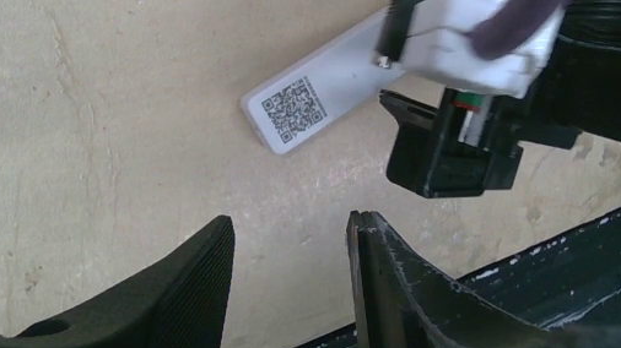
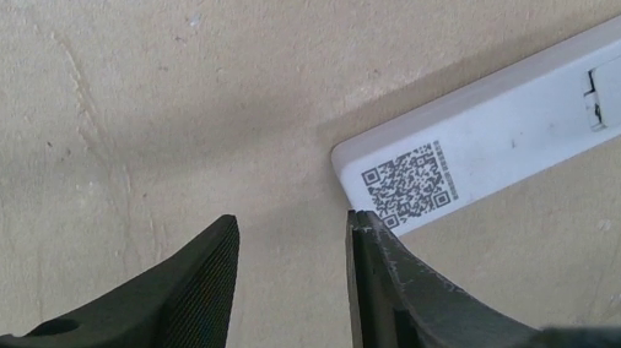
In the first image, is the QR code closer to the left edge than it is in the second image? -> Yes
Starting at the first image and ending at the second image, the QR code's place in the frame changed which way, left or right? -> Right
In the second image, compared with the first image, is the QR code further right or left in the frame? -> Right
